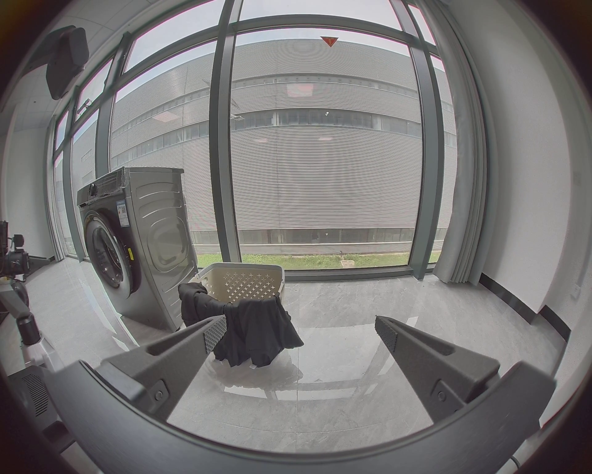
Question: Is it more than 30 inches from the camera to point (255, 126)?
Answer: Yes.

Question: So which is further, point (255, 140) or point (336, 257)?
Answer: That's point (336, 257).

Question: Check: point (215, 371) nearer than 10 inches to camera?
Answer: No.

